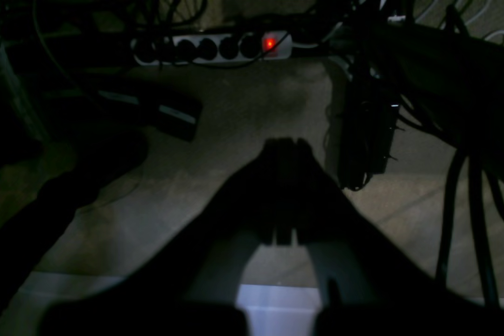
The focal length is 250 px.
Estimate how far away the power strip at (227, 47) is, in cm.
47.0
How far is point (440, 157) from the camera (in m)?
0.655
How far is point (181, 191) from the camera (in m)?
0.763
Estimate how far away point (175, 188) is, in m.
0.759
